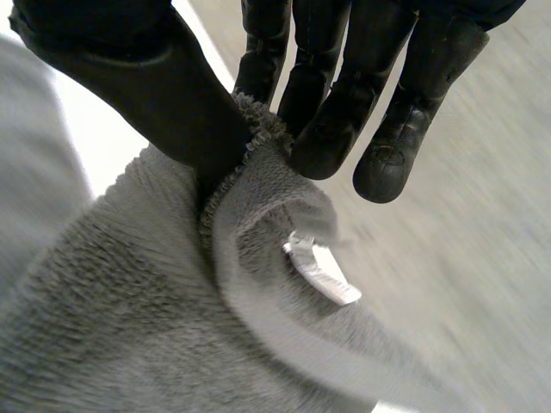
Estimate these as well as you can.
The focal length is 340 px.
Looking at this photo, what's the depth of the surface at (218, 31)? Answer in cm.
About 78.0 centimetres.
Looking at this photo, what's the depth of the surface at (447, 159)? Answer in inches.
About 21.1 inches.
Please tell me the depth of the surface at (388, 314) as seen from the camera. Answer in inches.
About 22.9 inches.
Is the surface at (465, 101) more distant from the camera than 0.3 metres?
Yes.
